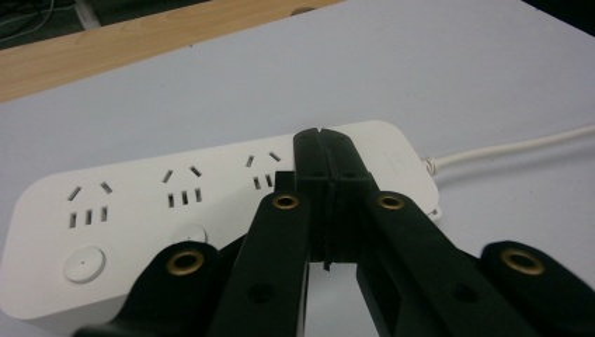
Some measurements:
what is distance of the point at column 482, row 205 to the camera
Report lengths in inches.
7.9
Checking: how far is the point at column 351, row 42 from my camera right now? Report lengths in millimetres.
298
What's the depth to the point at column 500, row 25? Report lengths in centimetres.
34.4
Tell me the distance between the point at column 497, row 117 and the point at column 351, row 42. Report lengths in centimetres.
14.7
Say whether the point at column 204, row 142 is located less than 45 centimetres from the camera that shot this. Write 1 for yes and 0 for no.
1
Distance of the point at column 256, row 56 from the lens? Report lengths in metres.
0.270
